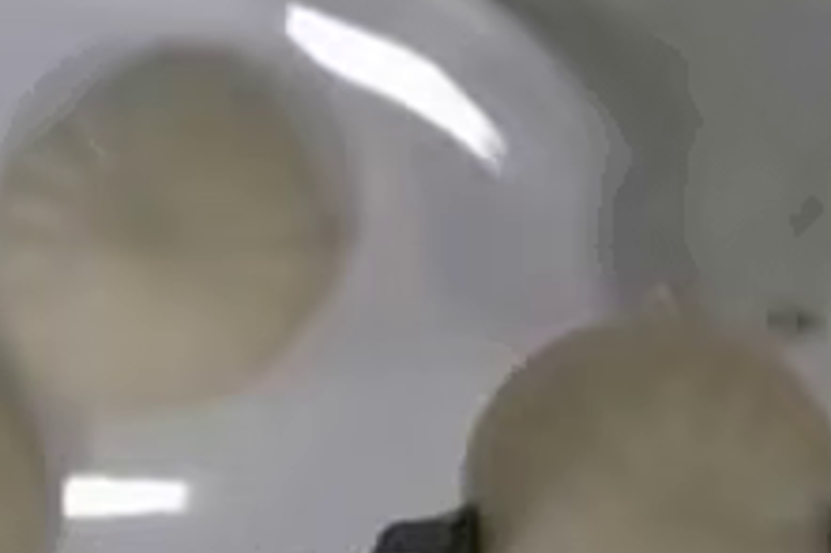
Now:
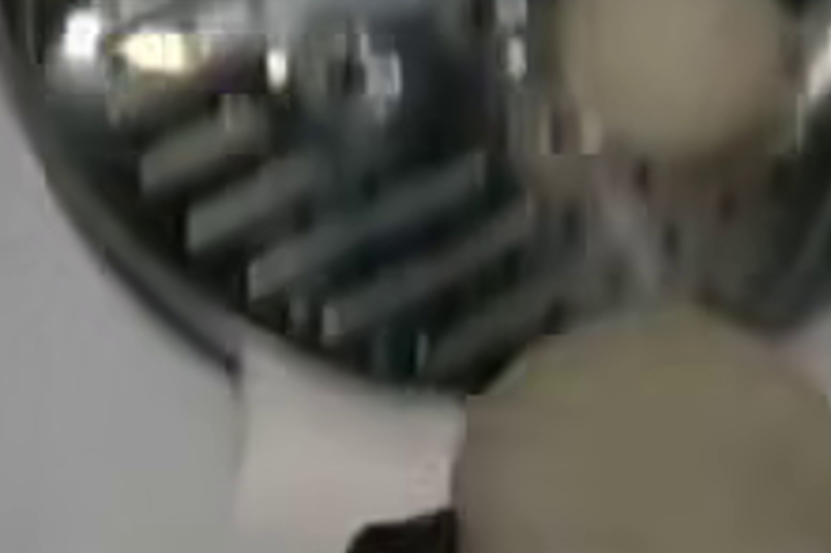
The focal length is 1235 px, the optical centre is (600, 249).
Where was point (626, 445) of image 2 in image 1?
moved
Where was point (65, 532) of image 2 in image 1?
out of view
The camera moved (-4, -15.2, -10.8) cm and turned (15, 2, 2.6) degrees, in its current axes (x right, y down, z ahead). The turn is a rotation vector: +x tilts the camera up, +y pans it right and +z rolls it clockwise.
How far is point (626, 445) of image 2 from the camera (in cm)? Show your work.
Same point in image 1: it moved, so can't triangulate
Depth by eye ≈ 22.4 cm
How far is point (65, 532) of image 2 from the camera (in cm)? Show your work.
Same point in image 1: out of view, so can't triangulate
Depth by eye ≈ 49.0 cm
